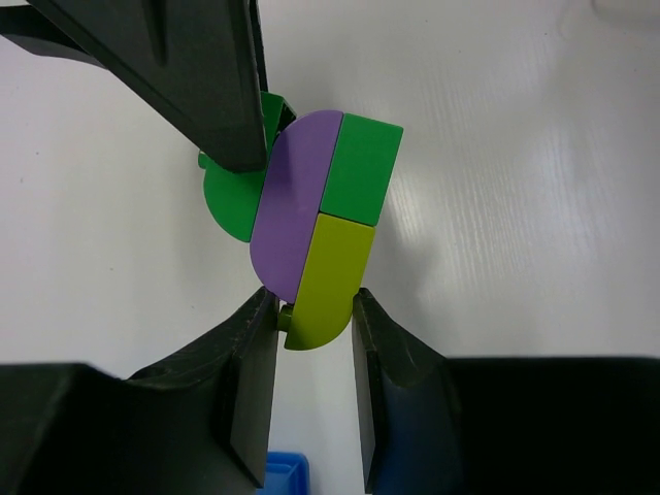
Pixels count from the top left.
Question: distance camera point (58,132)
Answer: 38.0 cm

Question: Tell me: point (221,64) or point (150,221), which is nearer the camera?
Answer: Point (221,64)

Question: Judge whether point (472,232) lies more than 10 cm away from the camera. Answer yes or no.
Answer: Yes

